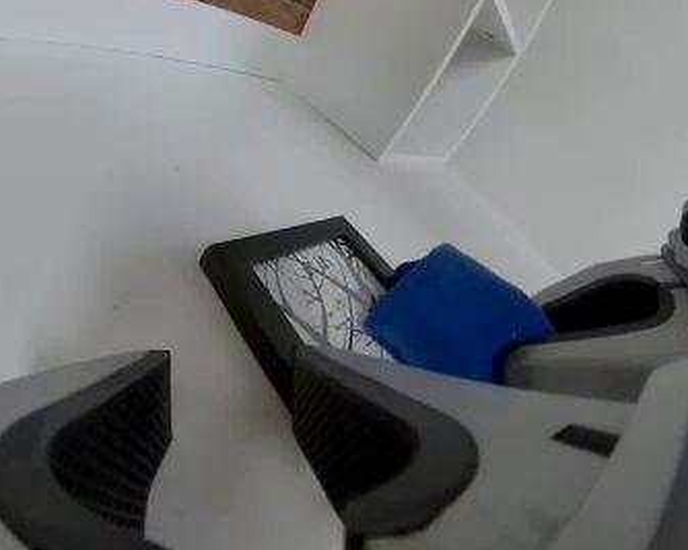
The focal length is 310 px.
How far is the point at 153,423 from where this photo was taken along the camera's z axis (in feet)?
0.26

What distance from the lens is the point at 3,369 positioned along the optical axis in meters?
0.06

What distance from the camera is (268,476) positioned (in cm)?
10.5

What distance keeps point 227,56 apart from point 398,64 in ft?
0.75

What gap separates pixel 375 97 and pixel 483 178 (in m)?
0.35

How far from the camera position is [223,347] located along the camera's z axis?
0.12 metres

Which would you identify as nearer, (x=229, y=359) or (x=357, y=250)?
(x=229, y=359)

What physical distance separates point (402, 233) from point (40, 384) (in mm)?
271

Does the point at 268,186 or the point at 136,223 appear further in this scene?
the point at 268,186

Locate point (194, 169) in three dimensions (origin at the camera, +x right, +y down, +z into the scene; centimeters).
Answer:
(-9.4, -6.6, 17.5)

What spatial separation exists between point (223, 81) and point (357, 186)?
0.700 feet

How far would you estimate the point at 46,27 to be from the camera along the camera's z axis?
14.4 centimetres

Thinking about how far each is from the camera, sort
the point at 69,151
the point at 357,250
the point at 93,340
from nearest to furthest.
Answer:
the point at 93,340 → the point at 69,151 → the point at 357,250

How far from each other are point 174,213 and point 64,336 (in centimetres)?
8.6

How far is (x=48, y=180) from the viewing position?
102 mm

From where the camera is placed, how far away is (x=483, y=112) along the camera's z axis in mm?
561

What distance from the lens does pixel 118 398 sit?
0.06m

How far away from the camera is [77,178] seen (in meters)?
0.11

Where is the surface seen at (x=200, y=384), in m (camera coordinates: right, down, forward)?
(-0.049, 0.043, 0.108)

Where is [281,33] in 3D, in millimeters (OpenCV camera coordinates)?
(-69, -351, 368)

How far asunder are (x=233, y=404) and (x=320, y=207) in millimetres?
160

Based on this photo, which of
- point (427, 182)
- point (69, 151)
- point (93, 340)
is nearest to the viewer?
point (93, 340)

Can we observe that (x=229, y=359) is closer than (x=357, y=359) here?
No
